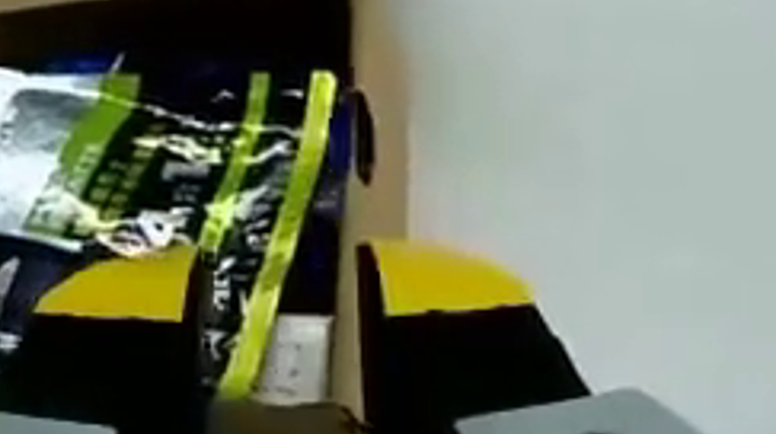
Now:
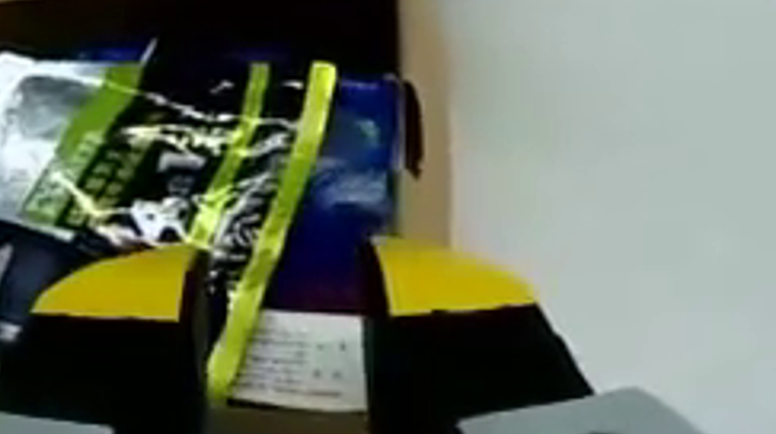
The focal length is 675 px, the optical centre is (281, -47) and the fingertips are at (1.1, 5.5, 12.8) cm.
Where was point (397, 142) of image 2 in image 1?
[350, 150]
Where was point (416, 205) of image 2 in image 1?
[366, 212]
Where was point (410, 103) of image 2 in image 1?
[362, 113]
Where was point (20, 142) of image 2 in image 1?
[18, 155]
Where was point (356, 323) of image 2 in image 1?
[322, 324]
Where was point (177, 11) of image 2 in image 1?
[146, 25]
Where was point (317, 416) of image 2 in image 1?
[286, 414]
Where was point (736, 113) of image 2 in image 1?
[698, 122]
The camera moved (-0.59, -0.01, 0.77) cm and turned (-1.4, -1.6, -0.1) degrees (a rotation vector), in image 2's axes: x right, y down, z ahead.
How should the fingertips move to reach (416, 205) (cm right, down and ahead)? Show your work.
In image 1: (366, 212)
Lens distortion: too large to triangulate
Depth by eye ≈ 16.3 cm
Right of the camera ≈ 3.5 cm
Down from the camera ≈ 6.5 cm
From the fingertips = (right, down, depth) - fingertips = (3.5, 6.5, 16.3) - (1.1, 5.5, 12.8) = (2.4, 1.0, 3.5) cm
Is that point where the fingertips would close? no
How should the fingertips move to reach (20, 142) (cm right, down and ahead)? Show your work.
In image 1: (18, 155)
Lens distortion: too large to triangulate
Depth by eye ≈ 22.9 cm
Right of the camera ≈ -9.6 cm
Down from the camera ≈ 7.0 cm
From the fingertips = (right, down, depth) - fingertips = (-9.6, 7.0, 22.9) - (1.1, 5.5, 12.8) = (-10.7, 1.5, 10.1) cm
Is that point where the fingertips would close? no
